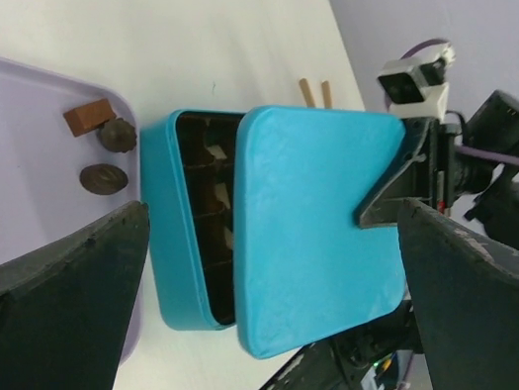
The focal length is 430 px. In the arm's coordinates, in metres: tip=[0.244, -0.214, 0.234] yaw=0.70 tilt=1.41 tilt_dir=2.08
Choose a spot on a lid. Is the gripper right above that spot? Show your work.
Lid: at (318, 271)
Where the gripper would land: (25, 279)
Gap right in the picture ≈ 0.173 m
Gap up in the picture ≈ 0.013 m
Picture right, in the arm's axes = (cos(yaw), sin(yaw)) = (cos(0.70), sin(0.70)) = (0.765, 0.644)
Picture up, in the arm's axes = (-sin(yaw), cos(yaw)) = (-0.644, 0.765)
Move = gap right · picture right + gap up · picture up = 0.173 · (0.765, 0.644) + 0.013 · (-0.644, 0.765) = (0.124, 0.121) m
New position = tip + move = (0.244, -0.214) + (0.124, 0.121) = (0.368, -0.093) m
Length of the move = √(0.124² + 0.121²) = 0.173 m
Lined up (within 0.02 m)? 0.173 ≥ 0.02, so no
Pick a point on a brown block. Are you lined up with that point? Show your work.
Brown block: at (86, 117)
Where the gripper would land: (25, 279)
Gap right in the picture ≈ 0.012 m
Gap up in the picture ≈ 0.122 m
Picture right, in the arm's axes = (cos(yaw), sin(yaw)) = (cos(0.70), sin(0.70)) = (0.765, 0.644)
Picture up, in the arm's axes = (-sin(yaw), cos(yaw)) = (-0.644, 0.765)
Move = gap right · picture right + gap up · picture up = 0.012 · (0.765, 0.644) + 0.122 · (-0.644, 0.765) = (-0.069, 0.101) m
New position = tip + move = (0.244, -0.214) + (-0.069, 0.101) = (0.175, -0.113) m
Length of the move = √((-0.069)² + 0.101²) = 0.122 m
Lined up (within 0.02 m)? 0.122 ≥ 0.02, so no
